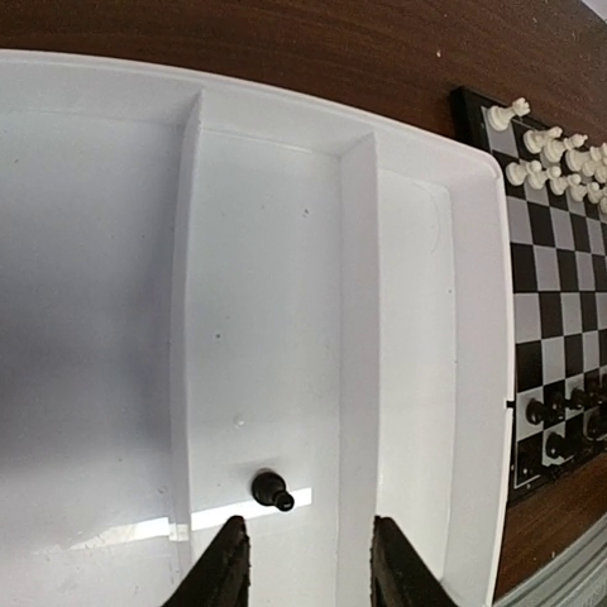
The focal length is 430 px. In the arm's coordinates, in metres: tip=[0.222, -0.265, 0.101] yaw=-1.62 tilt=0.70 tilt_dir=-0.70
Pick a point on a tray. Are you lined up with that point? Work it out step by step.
Tray: at (68, 76)
Going straight down, the gripper lands at: (216, 461)
Error right in the image ≈ -0.075 m
Error up in the image ≈ 0.144 m
Image right, in the arm's axes = (cos(yaw), sin(yaw)) = (cos(-1.62), sin(-1.62)) = (-0.049, -0.999)
Image up, in the arm's axes = (-sin(yaw), cos(yaw)) = (0.999, -0.049)
Move = error right · image right + error up · image up = -0.075 · (-0.049, -0.999) + 0.144 · (0.999, -0.049) = (0.148, 0.068) m
Goal = tip + move = (0.222, -0.265) + (0.148, 0.068) = (0.370, -0.197) m
Distance to move = √(0.148² + 0.068²) = 0.163 m
Lined up (within 0.02 m)? 0.163 ≥ 0.02, so no
